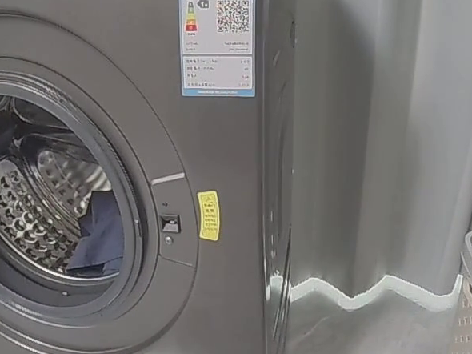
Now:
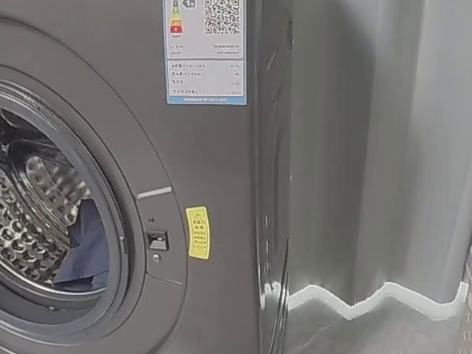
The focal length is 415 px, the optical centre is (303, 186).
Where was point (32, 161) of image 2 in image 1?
[43, 155]
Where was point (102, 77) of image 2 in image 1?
[121, 71]
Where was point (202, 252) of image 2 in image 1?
[213, 234]
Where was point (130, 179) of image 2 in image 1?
[145, 165]
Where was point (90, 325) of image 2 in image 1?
[103, 307]
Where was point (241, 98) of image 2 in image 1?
[250, 91]
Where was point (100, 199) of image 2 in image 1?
[116, 185]
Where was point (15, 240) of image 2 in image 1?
[27, 231]
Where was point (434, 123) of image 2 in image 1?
[431, 119]
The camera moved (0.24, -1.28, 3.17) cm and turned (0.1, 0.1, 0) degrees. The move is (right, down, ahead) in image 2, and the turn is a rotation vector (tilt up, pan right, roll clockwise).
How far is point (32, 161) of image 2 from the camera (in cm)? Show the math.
Match in image 1: (43, 155)
Lens distortion: too large to triangulate
Depth ~ 70.3 cm
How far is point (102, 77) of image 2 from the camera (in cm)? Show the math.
Match in image 1: (121, 71)
Lens distortion: too large to triangulate
Depth ~ 32.9 cm
